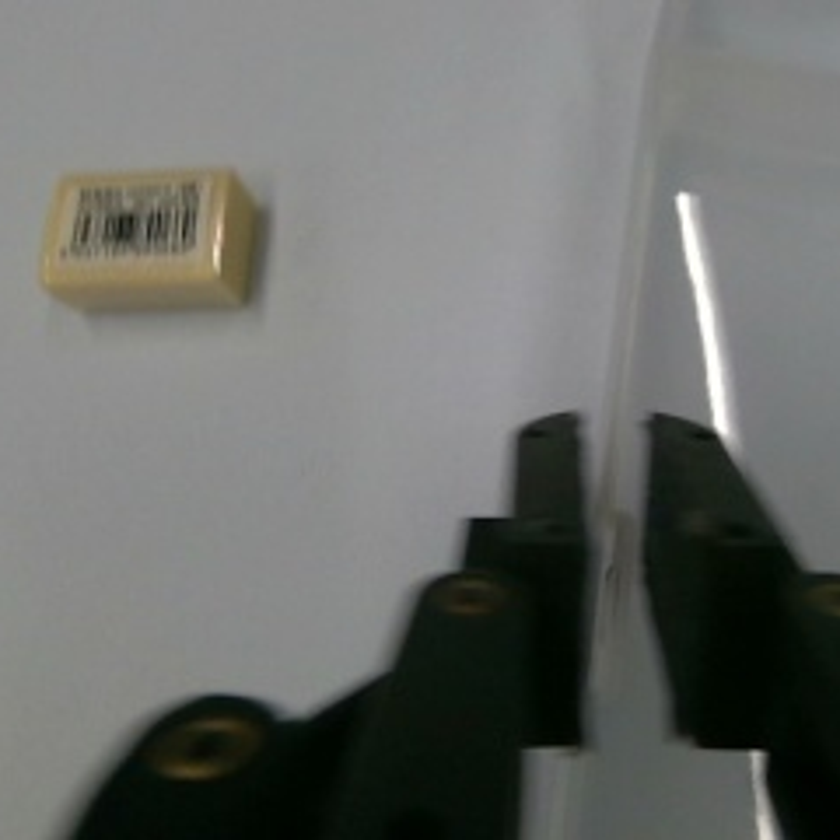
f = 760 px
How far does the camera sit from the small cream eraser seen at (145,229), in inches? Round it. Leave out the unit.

5

